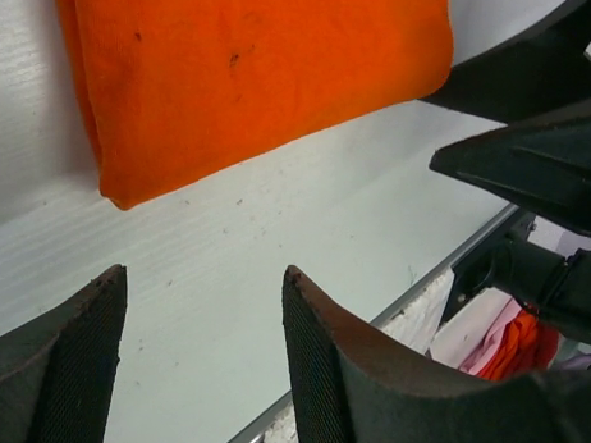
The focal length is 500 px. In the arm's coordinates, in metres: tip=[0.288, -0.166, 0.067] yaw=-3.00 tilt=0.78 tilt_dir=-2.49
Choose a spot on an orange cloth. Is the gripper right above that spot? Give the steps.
Orange cloth: pixel (232, 31)
Where the gripper would land: (98, 220)
Offset right in the picture ≈ 0.046 m
Offset up in the picture ≈ 0.066 m
Picture right, in the arm's axes = (cos(yaw), sin(yaw)) = (cos(-3.00), sin(-3.00)) = (-0.990, -0.141)
Picture up, in the arm's axes = (-sin(yaw), cos(yaw)) = (0.141, -0.990)
Move = offset right × picture right + offset up × picture up = 0.046 × (-0.990, -0.141) + 0.066 × (0.141, -0.990) = (-0.036, -0.072) m
New position = tip + move = (0.288, -0.166) + (-0.036, -0.072) = (0.252, -0.238) m
Length of the move = √((-0.036)² + (-0.072)²) = 0.080 m
Lined up (within 0.02 m)? 0.080 ≥ 0.02, so no
